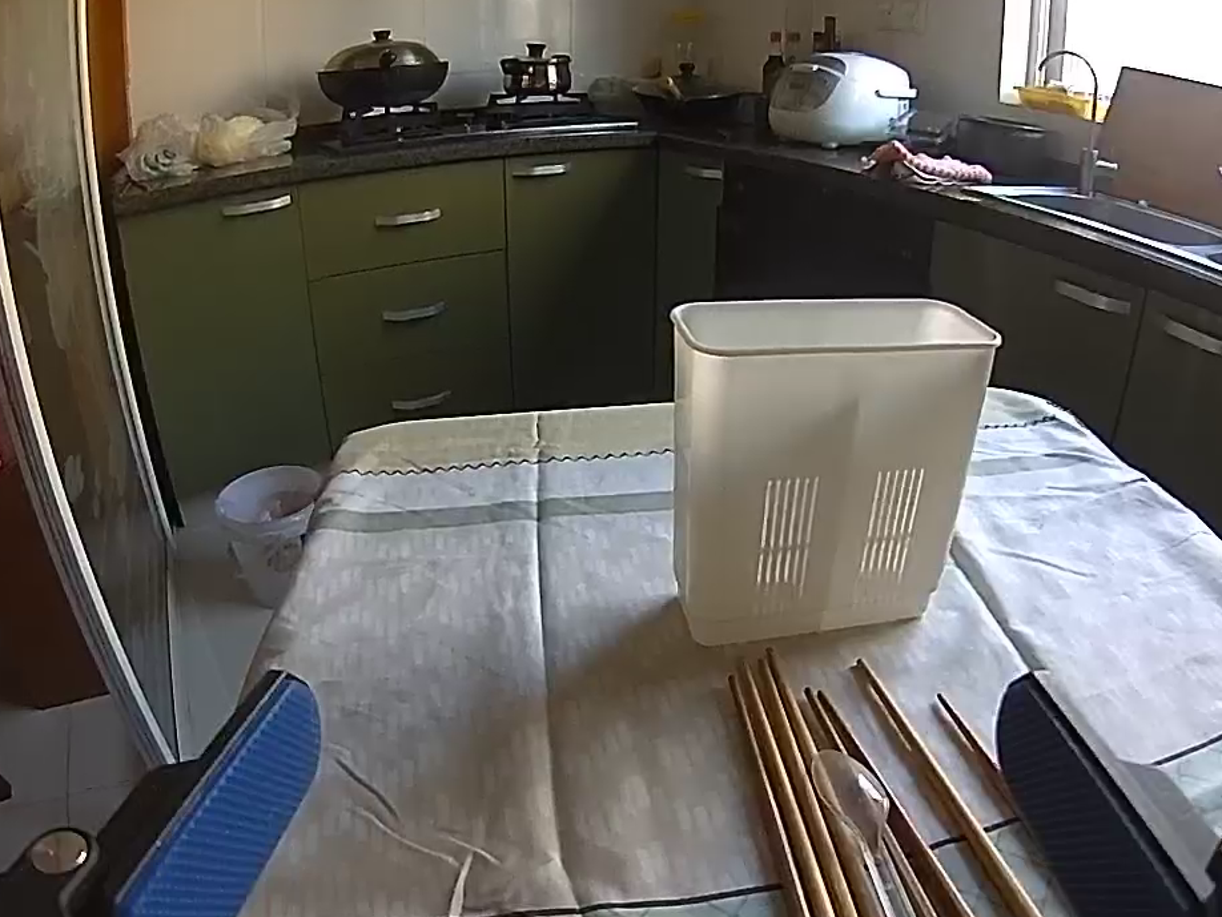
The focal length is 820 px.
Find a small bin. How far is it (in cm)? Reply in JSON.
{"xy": [828, 426], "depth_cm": 35.1}
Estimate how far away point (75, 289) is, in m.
1.071
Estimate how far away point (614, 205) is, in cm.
196.1
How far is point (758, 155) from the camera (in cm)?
161.4
